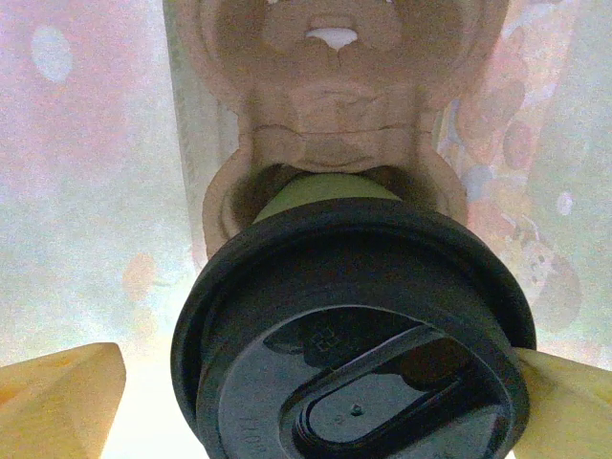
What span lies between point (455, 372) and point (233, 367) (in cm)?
4.8

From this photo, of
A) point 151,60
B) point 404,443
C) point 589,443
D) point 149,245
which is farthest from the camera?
point 149,245

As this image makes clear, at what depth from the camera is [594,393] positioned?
6.7 cm

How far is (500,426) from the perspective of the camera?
0.267 feet

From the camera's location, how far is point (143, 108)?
147mm

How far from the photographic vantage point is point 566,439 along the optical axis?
0.070 meters

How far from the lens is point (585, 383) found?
71 mm

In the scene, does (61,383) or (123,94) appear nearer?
(61,383)

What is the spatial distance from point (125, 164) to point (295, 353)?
12.2 centimetres

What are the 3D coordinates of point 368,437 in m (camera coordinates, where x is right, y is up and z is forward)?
(0.015, -0.050, 0.089)

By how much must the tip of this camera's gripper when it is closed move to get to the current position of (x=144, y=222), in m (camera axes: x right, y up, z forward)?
(-0.074, 0.037, 0.077)

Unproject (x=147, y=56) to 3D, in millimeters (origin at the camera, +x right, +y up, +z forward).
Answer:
(-58, 64, 139)

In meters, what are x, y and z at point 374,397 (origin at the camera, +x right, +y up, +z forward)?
(0.016, -0.038, 0.085)

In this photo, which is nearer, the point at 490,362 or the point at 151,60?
the point at 490,362

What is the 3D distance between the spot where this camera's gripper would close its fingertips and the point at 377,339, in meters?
0.024

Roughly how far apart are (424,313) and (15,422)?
7.3 centimetres

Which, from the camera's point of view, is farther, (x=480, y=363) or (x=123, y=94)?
(x=123, y=94)

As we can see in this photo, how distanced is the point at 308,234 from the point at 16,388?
0.065m

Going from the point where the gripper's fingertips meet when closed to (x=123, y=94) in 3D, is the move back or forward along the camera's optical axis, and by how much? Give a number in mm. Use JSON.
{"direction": "forward", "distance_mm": 52}

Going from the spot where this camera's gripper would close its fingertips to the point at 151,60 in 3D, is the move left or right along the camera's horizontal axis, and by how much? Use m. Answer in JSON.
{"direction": "left", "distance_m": 0.058}

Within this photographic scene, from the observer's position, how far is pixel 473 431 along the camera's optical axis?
0.083 meters

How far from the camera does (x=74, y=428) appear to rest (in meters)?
0.076

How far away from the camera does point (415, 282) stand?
76 mm

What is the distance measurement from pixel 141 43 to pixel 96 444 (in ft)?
0.423

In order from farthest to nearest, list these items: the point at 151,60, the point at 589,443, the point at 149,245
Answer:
1. the point at 149,245
2. the point at 151,60
3. the point at 589,443

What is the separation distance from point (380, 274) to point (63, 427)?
0.227ft

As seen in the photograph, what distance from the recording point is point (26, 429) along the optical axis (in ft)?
0.209
